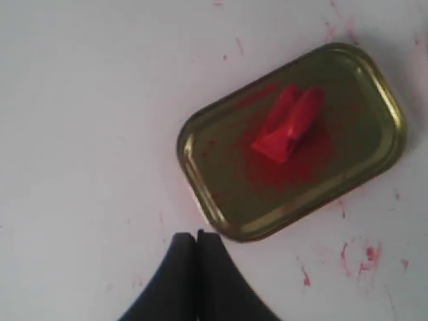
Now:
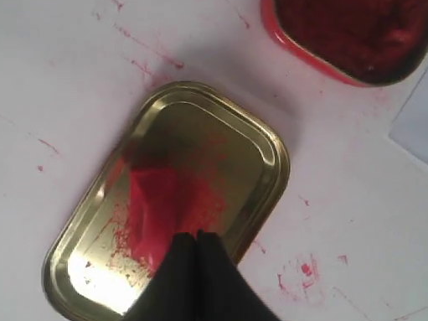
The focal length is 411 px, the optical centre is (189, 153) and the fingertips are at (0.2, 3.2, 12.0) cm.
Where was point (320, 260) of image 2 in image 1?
[385, 252]
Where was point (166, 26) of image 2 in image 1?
[361, 13]
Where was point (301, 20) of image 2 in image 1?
out of view
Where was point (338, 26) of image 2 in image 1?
out of view
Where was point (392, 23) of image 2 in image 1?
out of view
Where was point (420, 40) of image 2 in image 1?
out of view
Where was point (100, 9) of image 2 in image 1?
out of view
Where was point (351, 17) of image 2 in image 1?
out of view
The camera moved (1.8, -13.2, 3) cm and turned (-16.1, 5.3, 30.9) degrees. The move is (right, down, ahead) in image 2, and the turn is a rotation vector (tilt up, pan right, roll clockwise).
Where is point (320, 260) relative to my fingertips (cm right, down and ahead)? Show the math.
In image 1: (385, 252)
Lens distortion: small
Without the rotation = (385, 252) rotated by (16.1, -5.3, -30.9) degrees = (335, 38)
Parallax in y = 38 − 260 = -222 px
Pixels from centre = 38 − 153 = -115 px
Depth = (focal length × move down − pixels from centre × move ahead) / parallax = (411 × (-13.2) − (-115) × 3) / (-222) = (-5425.2 − (-345)) / (-222) = -5080.2 / (-222) = 22.9 cm
Right of the camera = (x − centre x) × depth / focal length = (320 − 189) × 22.9 / 411 = 7.3 cm
Down from the camera = (y − centre y) × depth / focal length = (260 − 153) × 22.9 / 411 = 6.0 cm
Offset = (right, down, depth) − fingertips = (7.3, 6.0, 22.9) − (0.2, 3.2, 12.0) = (7.1, 2.8, 10.9) cm
Between the fingers? no
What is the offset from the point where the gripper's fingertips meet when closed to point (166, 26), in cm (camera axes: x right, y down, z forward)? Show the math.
In image 1: (361, 13)
Lens distortion: small
Without the rotation = (361, 13) rotated by (16.1, -5.3, -30.9) degrees = (203, -197)
Parallax in y = -197 − 26 = -223 px
Pixels from centre = -197 − 153 = -350 px
Depth = (focal length × move down − pixels from centre × move ahead) / parallax = (411 × (-13.2) − (-350) × 3) / (-223) = (-5425.2 − (-1050)) / (-223) = -4375.2 / (-223) = 19.6 cm
Right of the camera = (x − centre x) × depth / focal length = (166 − 189) × 19.6 / 411 = -1.1 cm
Down from the camera = (y − centre y) × depth / focal length = (26 − 153) × 19.6 / 411 = -6.1 cm
Offset = (right, down, depth) − fingertips = (-1.1, -6.1, 19.6) − (0.2, 3.2, 12.0) = (-1.3, -9.3, 7.6) cm
Between the fingers? no
